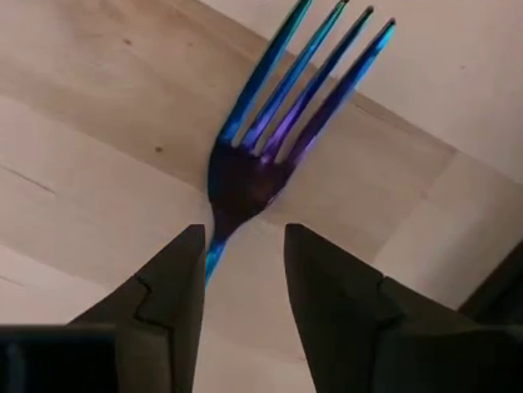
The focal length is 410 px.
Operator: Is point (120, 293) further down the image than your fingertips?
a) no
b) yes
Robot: b)
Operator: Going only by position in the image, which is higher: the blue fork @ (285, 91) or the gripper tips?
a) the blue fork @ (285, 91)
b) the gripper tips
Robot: a)
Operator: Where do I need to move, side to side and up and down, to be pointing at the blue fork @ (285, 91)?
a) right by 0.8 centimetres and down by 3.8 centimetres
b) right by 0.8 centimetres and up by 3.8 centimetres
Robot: b)
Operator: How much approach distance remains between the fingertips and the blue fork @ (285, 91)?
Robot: 0.9 centimetres
